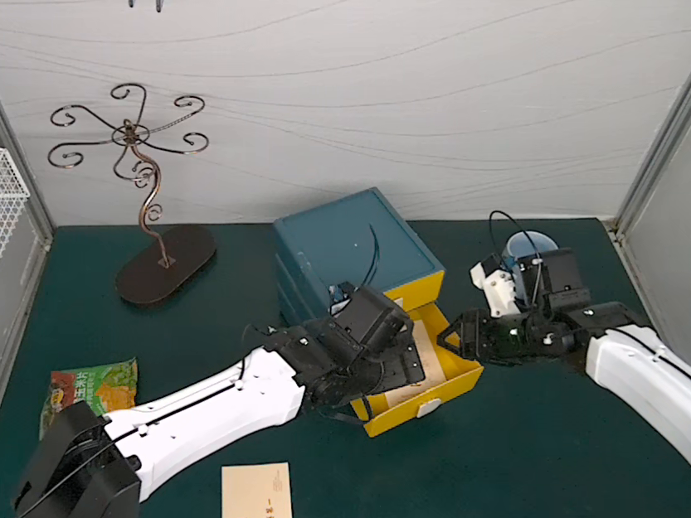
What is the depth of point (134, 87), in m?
0.990
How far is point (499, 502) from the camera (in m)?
0.888
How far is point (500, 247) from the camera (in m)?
1.111
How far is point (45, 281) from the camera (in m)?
1.146
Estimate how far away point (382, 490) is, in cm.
89.8
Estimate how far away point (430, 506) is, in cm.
87.4
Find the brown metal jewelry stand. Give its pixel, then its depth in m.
(158, 275), 1.130 m
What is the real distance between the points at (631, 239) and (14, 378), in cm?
121.9
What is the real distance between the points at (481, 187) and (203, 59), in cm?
58.9
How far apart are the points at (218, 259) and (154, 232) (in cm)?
15.2
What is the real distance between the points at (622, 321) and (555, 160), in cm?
63.1
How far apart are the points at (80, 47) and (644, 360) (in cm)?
90.9
